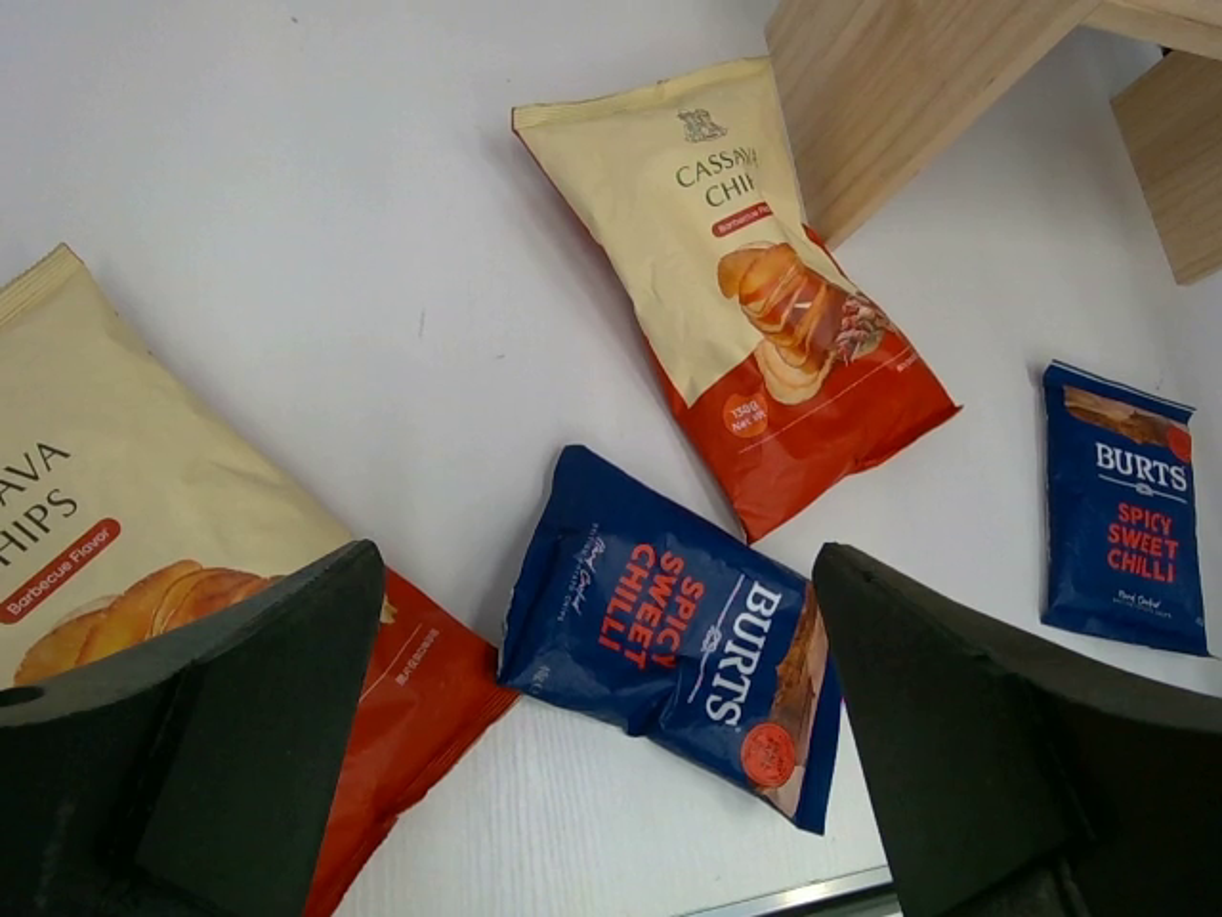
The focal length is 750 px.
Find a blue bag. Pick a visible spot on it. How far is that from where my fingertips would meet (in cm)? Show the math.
Where the fingertips would meet: at (604, 562), depth: about 14.9 cm
Blue bag: at (1121, 505), depth: about 51.6 cm
Ahead = object depth - fingertip depth = 51.6 - 14.9 = 36.7 cm
Right of the fingertips: about 35.8 cm
Down from the fingertips: about 0.9 cm
Straight-line distance = sqrt(ahead^2 + right^2 + down^2) = sqrt(36.7^2 + 35.8^2 + 0.9^2) = 51.3 cm
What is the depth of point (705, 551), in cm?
39.5
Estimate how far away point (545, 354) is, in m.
0.43
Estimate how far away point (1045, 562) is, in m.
0.51
